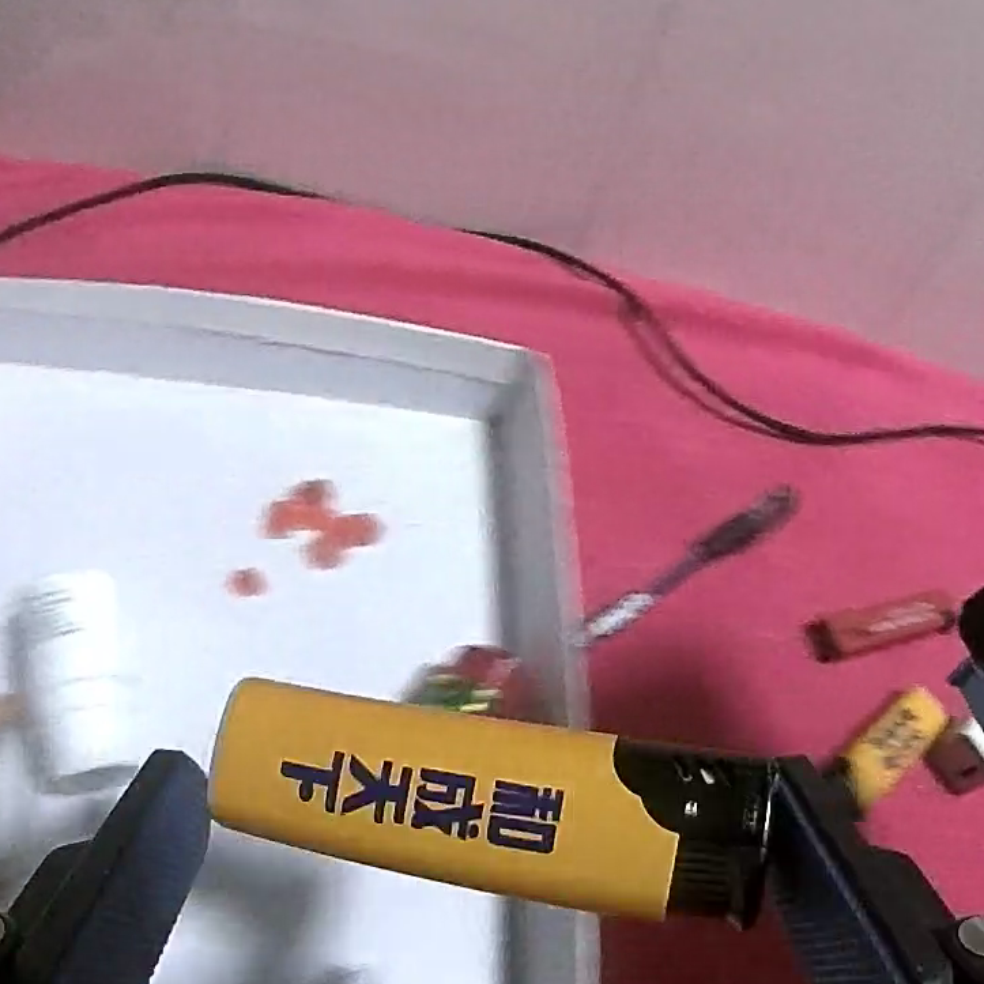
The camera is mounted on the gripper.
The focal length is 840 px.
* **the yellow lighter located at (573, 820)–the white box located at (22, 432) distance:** 28 centimeters
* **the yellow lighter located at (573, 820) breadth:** 2 centimeters
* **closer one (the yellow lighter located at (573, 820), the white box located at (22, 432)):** The yellow lighter
